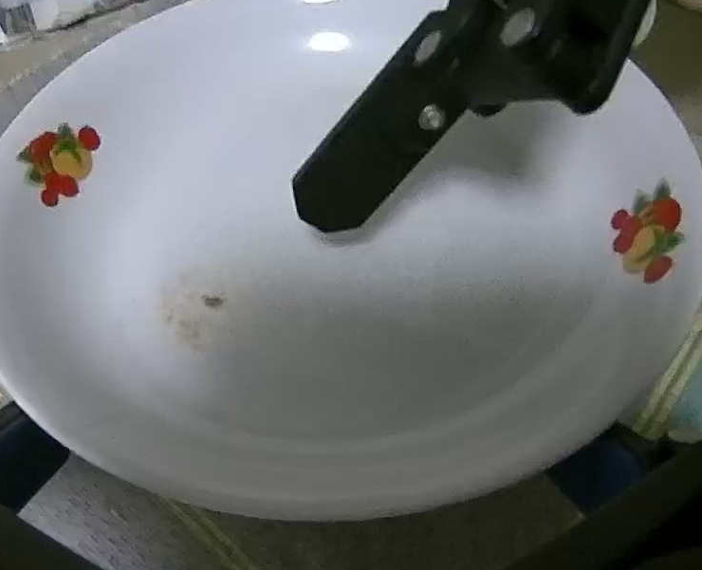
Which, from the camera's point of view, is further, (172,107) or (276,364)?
(172,107)

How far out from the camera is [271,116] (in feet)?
0.687

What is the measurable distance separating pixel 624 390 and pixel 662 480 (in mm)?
33

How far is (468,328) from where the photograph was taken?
0.160 m

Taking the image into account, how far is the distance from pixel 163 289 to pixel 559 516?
0.115 meters

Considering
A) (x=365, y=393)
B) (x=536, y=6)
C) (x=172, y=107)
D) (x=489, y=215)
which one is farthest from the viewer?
(x=172, y=107)

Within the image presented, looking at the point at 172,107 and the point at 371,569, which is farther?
the point at 172,107

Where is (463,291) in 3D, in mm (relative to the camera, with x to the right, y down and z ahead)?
(27, 2, 168)

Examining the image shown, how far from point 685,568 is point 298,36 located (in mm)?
190

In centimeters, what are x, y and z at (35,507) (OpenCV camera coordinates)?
(-8.5, 6.3, 17.5)

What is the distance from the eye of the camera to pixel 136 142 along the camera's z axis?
0.654ft

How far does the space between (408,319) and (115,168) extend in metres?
0.094

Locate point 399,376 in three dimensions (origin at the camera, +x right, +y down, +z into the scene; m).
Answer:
(0.011, 0.020, 0.153)

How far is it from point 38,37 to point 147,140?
201 mm

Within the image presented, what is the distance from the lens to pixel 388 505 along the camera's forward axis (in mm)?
106

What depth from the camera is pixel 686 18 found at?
327mm

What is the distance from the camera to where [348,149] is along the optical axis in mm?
142

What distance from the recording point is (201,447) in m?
0.129

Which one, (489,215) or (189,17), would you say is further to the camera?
(189,17)

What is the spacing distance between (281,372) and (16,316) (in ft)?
0.194

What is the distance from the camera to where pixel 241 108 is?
21.2 centimetres

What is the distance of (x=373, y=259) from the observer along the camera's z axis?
178 millimetres

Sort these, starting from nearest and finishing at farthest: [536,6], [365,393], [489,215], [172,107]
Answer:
[536,6] < [365,393] < [489,215] < [172,107]
